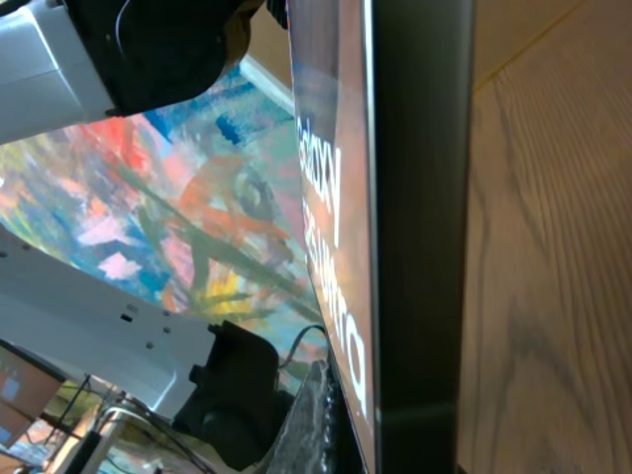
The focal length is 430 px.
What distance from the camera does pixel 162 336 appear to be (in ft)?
1.076

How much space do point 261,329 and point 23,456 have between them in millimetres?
1958

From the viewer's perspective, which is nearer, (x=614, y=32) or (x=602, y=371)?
(x=602, y=371)

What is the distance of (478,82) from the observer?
0.666 metres

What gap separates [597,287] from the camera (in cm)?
28.8

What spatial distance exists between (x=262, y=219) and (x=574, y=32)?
2.325 ft

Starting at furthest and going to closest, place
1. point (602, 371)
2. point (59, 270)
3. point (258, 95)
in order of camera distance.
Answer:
point (258, 95)
point (59, 270)
point (602, 371)

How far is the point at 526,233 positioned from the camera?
1.248 ft

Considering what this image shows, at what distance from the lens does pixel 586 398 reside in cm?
25.0

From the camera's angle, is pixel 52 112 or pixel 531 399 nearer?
pixel 52 112

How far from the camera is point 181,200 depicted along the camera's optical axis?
104.5 cm

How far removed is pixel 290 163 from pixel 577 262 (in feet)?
2.188

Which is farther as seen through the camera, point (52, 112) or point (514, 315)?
point (514, 315)

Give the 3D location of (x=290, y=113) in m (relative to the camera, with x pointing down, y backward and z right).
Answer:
(-0.239, -0.833, -0.049)

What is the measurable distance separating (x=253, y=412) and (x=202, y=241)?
32.57 inches

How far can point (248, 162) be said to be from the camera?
0.930m

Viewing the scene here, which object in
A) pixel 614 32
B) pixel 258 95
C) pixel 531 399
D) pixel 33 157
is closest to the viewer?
pixel 531 399

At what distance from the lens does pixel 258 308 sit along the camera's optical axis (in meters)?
1.234

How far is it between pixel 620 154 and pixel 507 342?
186 mm

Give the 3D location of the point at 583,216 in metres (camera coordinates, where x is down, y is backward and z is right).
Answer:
(-0.017, -0.336, 0.219)

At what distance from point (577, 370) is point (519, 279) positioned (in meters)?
0.103

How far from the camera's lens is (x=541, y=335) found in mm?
303

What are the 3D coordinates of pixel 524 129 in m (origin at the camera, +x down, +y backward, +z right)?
(-0.126, -0.486, 0.245)
